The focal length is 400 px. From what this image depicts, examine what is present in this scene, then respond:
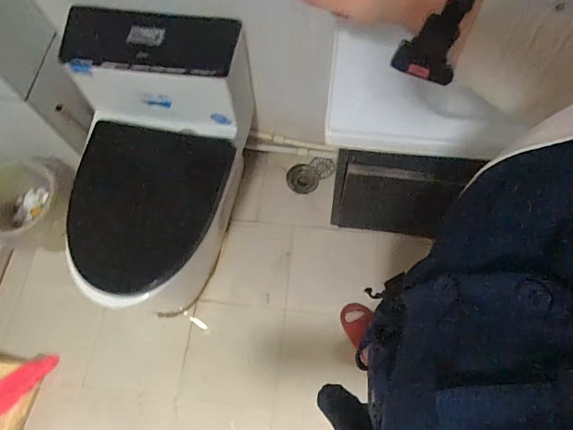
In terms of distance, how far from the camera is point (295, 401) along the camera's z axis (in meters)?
1.230

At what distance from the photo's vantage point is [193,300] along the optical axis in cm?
132.5

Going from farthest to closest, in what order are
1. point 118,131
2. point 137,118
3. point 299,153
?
1. point 299,153
2. point 137,118
3. point 118,131

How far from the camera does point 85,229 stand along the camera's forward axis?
1060mm

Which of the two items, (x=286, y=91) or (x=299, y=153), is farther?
(x=299, y=153)

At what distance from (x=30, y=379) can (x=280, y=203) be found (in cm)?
93.8

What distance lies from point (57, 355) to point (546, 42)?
1.445 metres

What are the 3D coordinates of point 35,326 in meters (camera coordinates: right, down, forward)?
(-0.777, 0.345, 1.289)

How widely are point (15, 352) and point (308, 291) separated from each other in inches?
35.98

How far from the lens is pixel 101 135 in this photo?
1.011m

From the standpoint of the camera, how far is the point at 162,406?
1.242 metres

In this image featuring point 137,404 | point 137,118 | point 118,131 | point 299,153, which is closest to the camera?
point 118,131

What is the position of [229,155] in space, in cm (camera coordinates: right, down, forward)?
(-14.8, -15.8, 107.8)

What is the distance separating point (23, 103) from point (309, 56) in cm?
76.7

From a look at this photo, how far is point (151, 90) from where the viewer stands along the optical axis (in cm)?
102.1

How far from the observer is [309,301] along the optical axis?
1.344 m

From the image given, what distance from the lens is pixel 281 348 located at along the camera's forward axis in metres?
1.266

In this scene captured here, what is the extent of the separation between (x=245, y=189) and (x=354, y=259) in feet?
1.522

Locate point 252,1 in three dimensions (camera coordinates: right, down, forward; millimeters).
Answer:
(-83, -531, 1016)

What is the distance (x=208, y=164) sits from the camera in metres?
1.084

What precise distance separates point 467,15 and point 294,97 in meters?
0.988

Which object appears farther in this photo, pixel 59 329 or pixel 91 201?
pixel 59 329

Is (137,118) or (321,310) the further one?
(321,310)
